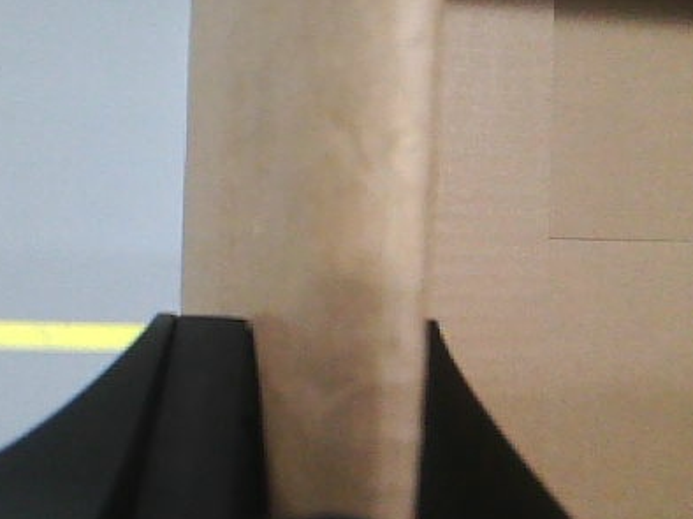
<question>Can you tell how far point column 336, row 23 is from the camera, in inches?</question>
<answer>Approximately 3.7in.</answer>
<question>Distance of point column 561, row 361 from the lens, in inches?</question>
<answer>13.8in.</answer>
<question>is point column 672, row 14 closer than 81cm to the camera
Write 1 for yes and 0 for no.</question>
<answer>1</answer>
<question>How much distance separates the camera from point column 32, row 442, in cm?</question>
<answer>Close to 8.0cm.</answer>
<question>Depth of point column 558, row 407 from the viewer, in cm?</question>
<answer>34.7cm or so.</answer>
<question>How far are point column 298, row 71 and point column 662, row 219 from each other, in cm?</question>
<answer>Close to 28.8cm.</answer>
